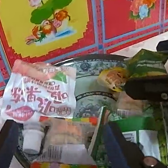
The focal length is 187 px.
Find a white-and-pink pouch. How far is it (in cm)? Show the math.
Location: (40, 96)
Edge pixels: (5, 90), (75, 99)
Size in pixels = sqrt((75 - 5)**2 + (99 - 90)**2) = 71 px
Real size ~ 6.8 cm
Depth = focal length * real size / size in pixels = 187 * 6.8 / 71 = 17.9 cm
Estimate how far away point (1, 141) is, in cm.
9.1
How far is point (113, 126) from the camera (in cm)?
10.4
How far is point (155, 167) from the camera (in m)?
0.068
